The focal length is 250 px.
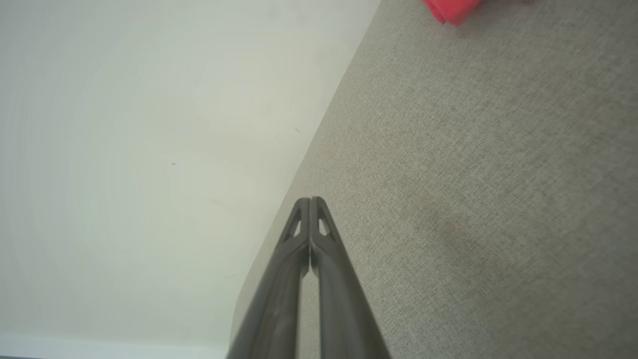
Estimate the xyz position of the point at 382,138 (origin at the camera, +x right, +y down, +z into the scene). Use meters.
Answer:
(0.063, -0.060, 0.240)

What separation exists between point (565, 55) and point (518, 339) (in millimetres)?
140

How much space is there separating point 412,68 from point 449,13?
0.065m

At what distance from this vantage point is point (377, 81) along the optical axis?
28.9cm

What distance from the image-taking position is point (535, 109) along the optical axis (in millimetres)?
123

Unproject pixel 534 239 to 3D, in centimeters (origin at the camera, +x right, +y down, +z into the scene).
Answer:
(10.1, 1.9, 11.1)

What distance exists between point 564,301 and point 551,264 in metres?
0.016

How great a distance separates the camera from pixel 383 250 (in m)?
0.194

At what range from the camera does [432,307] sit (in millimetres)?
146

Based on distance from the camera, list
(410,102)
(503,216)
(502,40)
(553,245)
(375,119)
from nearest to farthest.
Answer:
(553,245) → (503,216) → (502,40) → (410,102) → (375,119)

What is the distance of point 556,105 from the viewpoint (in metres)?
0.115

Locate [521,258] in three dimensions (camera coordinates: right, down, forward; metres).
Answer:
(0.097, 0.028, 0.114)

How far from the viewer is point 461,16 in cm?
16.2

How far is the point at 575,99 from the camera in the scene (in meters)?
0.108

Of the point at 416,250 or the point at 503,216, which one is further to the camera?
the point at 416,250

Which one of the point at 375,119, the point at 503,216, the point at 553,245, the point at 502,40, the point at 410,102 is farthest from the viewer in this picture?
the point at 375,119

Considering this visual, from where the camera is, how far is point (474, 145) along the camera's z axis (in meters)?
0.148

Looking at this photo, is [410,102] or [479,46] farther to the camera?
[410,102]

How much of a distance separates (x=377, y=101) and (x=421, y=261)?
0.187 m

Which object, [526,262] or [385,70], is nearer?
[526,262]

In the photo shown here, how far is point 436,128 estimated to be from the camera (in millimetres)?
179

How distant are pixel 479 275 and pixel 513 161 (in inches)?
2.50
